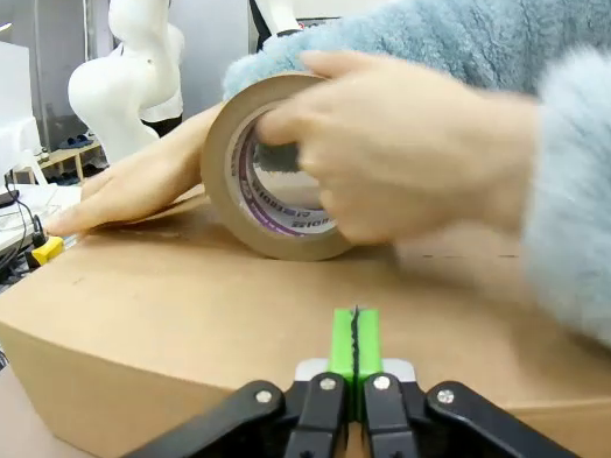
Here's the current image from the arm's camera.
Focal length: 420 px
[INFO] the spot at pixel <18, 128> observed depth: 91.9 centimetres
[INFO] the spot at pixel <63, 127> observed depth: 298.6 centimetres
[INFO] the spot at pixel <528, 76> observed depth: 26.1 centimetres
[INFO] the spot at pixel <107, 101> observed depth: 60.3 centimetres
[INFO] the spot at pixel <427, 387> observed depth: 14.1 centimetres
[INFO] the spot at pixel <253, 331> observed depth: 18.2 centimetres
